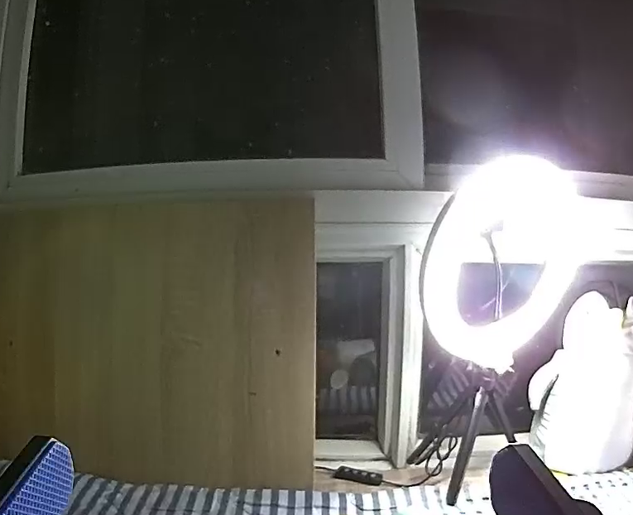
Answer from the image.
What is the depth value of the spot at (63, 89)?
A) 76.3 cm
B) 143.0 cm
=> A)
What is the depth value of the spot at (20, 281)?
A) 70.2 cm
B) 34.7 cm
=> A)
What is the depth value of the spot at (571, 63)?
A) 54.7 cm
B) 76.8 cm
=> B)
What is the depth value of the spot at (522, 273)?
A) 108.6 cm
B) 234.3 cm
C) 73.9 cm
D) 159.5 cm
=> C)
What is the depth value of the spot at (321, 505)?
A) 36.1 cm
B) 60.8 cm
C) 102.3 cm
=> B)
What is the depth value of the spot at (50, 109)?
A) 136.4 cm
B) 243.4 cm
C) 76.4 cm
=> C)
